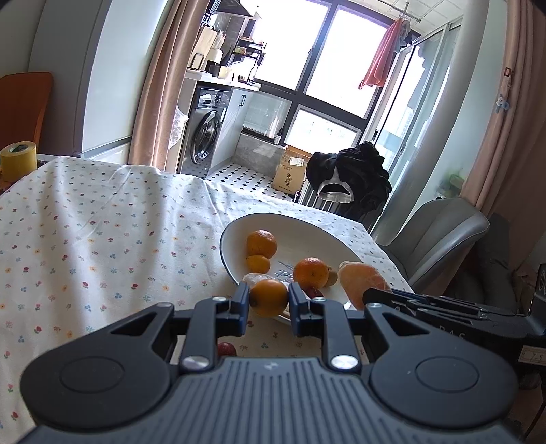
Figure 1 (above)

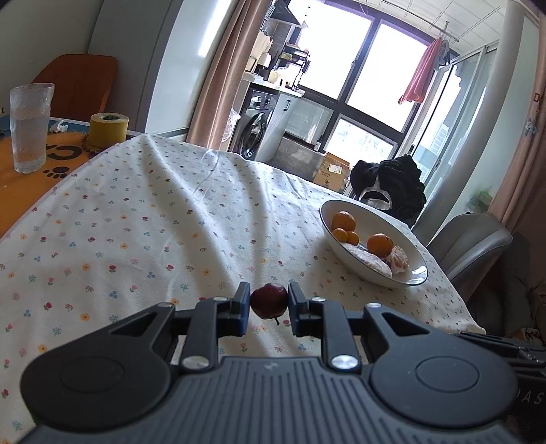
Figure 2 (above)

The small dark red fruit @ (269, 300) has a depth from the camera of 13.1 centimetres.
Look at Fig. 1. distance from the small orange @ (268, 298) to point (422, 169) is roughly 130.3 centimetres
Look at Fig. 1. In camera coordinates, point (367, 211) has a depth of 118.7 centimetres.
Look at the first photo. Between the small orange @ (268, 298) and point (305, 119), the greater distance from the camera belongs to point (305, 119).
